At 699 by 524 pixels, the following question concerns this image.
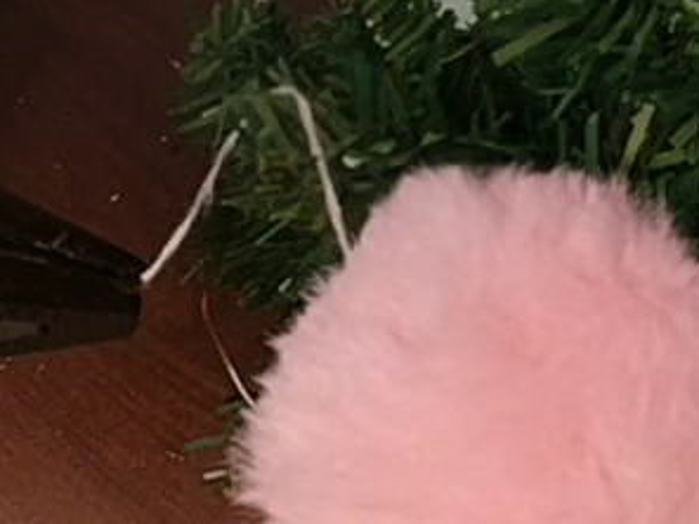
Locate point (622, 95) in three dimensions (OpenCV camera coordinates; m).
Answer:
(0.037, -0.023, 0.104)

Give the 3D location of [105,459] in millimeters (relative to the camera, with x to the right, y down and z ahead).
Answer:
(-108, 87, 335)

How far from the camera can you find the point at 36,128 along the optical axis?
40.4cm

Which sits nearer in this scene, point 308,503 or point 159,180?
point 308,503

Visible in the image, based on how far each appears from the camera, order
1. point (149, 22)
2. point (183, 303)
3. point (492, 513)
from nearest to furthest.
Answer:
1. point (492, 513)
2. point (183, 303)
3. point (149, 22)

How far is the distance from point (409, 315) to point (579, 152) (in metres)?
0.058

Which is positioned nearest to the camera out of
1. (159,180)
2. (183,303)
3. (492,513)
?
(492,513)

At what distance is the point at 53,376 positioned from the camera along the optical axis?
13.80 inches

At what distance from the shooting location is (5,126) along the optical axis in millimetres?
406

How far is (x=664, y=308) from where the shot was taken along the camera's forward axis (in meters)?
0.058

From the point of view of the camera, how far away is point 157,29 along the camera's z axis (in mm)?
428

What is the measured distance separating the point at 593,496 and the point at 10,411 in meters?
0.344

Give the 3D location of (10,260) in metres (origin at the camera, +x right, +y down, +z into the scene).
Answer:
(-0.049, 0.001, 0.110)

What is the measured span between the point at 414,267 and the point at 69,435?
1.026 ft

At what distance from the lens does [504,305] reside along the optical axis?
0.196ft

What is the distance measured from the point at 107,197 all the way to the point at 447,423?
1.166ft

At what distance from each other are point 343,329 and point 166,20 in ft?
1.324

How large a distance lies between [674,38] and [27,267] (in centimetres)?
9.7

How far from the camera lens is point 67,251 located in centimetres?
11.7

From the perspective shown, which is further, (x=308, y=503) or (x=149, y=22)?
(x=149, y=22)

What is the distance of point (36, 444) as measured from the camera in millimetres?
338

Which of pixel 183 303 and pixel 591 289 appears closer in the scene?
pixel 591 289

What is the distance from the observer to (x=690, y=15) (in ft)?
0.310
